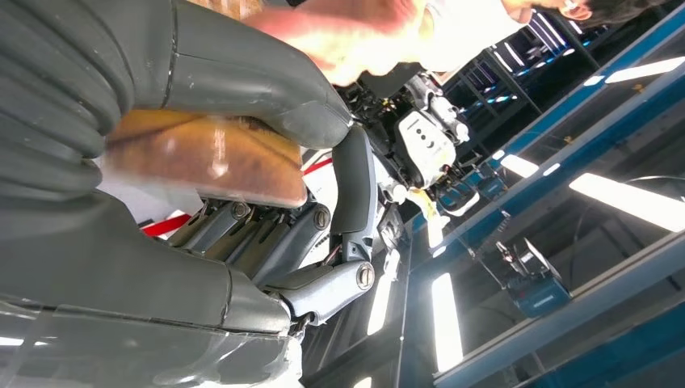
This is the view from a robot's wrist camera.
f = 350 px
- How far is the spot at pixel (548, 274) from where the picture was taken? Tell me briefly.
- The depth of the spot at pixel (548, 274) is 71.7 in.
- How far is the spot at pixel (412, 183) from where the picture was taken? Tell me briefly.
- The depth of the spot at pixel (412, 183) is 77.4 in.
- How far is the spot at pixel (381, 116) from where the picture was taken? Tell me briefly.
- The depth of the spot at pixel (381, 116) is 79.3 in.
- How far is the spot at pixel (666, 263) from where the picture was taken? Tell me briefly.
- The depth of the spot at pixel (666, 263) is 67.8 in.
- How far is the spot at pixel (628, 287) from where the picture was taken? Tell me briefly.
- The depth of the spot at pixel (628, 287) is 69.9 in.
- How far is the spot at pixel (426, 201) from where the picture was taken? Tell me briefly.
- The depth of the spot at pixel (426, 201) is 78.0 in.
